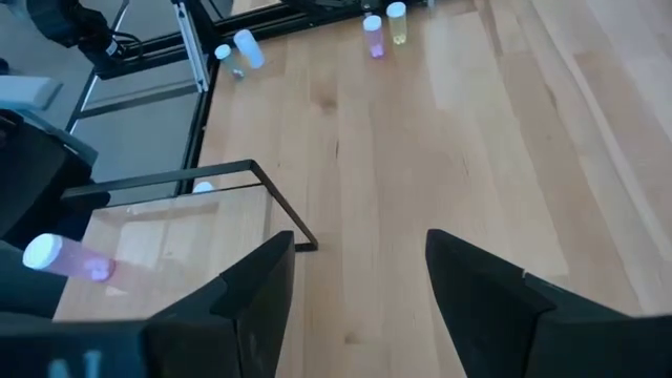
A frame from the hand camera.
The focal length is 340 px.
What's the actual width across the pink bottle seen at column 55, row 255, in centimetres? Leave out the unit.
3.0
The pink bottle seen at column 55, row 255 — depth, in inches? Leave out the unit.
10.1
